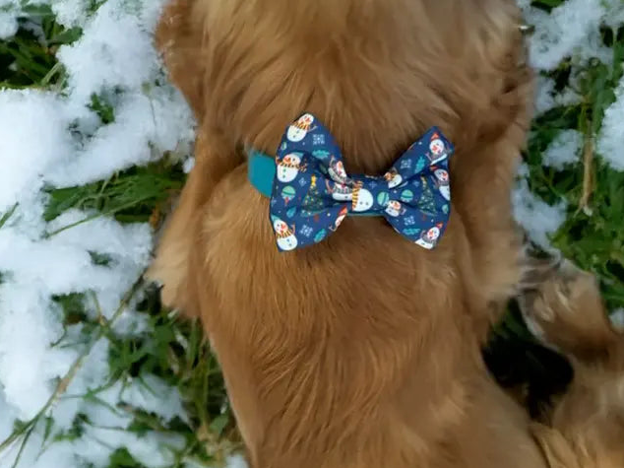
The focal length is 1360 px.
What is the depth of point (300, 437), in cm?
86.6
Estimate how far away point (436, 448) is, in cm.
86.8
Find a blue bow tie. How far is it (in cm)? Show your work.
Location: (343, 195)
Opposite edges: (250, 179), (449, 193)
Size in pixels = √((449 - 250)² + (193 - 179)²) = 199 px
True size ≈ 11.8 cm
Distance = focal length · true size / size in pixels = 1360 · 11.8 / 199 = 80.6 cm
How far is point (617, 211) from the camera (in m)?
1.050
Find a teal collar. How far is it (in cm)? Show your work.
Location: (268, 173)
Opposite edges: (248, 165), (378, 215)
Size in pixels = √((378 - 248)² + (215 - 165)²) = 139 px
True size ≈ 8.6 cm
Distance = focal length · true size / size in pixels = 1360 · 8.6 / 139 = 84.1 cm
